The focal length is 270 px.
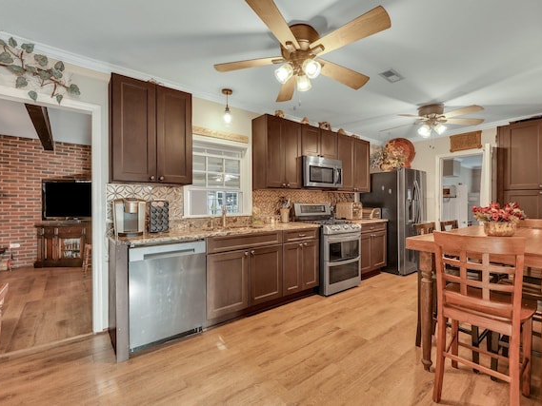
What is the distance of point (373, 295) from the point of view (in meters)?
3.53

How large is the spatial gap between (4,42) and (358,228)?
4.16 m

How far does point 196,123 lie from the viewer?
3255mm

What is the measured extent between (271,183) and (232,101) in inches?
47.3

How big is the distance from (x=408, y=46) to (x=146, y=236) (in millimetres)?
2898

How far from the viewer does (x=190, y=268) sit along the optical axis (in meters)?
2.47

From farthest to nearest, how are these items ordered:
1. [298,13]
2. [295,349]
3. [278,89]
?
[278,89], [295,349], [298,13]

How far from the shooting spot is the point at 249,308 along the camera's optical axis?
2.95m

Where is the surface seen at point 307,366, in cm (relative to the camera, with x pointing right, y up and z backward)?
(28, -125, -203)

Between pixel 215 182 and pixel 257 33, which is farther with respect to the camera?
pixel 215 182

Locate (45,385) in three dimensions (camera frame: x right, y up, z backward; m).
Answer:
(-1.55, -1.26, -1.87)

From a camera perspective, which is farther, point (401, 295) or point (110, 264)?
point (401, 295)

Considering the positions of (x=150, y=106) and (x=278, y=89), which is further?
(x=278, y=89)

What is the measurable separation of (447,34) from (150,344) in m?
3.58

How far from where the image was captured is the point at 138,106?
2.57 metres

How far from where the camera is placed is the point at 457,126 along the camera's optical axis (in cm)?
469

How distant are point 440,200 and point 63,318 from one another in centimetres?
613

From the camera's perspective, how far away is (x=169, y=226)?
2.98m

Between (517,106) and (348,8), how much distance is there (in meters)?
3.55

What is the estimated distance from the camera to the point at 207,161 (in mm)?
3467

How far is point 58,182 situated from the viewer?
5339 millimetres

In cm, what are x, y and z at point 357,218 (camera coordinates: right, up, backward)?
(150, -26, -456)

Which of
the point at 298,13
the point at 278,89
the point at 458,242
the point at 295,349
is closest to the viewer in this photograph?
the point at 458,242
